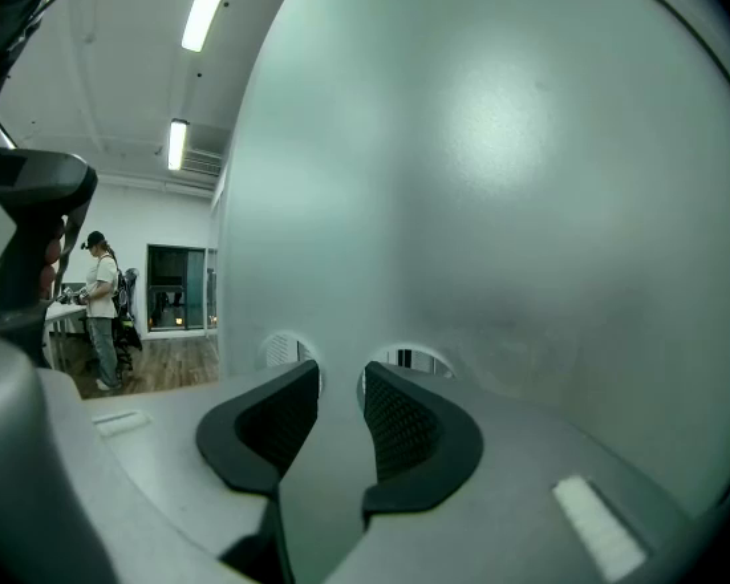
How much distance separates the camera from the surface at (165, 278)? 2.61 m.
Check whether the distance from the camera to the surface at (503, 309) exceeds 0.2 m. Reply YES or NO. NO.
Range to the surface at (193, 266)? 2.93 m.
